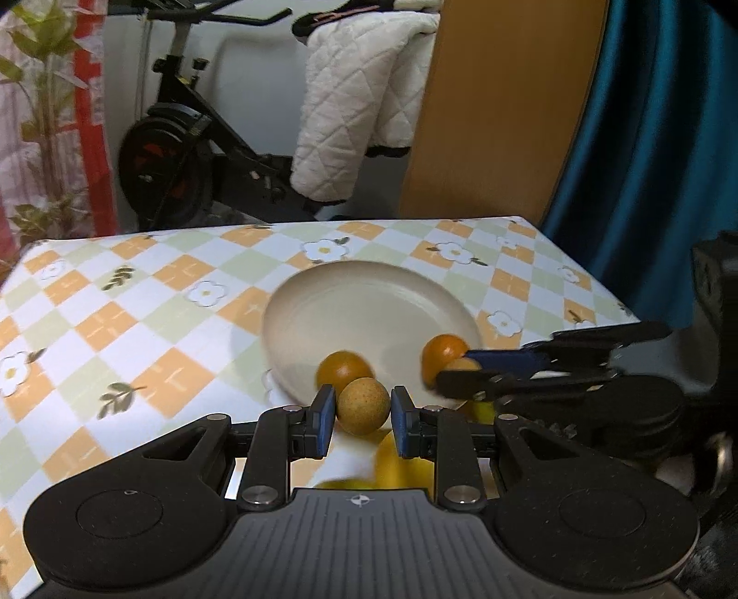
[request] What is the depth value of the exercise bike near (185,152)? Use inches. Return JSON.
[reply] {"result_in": 37.7}
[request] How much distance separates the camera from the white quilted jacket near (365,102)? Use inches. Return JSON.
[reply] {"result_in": 26.5}
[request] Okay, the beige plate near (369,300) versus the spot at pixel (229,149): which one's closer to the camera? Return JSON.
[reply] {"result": "beige plate near (369,300)"}
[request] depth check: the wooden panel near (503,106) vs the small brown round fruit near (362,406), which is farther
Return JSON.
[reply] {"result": "wooden panel"}
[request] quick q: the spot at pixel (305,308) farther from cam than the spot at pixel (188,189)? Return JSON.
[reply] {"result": false}
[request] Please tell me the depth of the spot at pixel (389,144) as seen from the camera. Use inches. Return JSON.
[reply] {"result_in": 30.9}
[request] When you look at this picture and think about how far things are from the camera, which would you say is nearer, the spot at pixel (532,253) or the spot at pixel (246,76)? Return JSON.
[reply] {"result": "spot at pixel (532,253)"}
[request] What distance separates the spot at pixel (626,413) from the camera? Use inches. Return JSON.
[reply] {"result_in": 4.0}
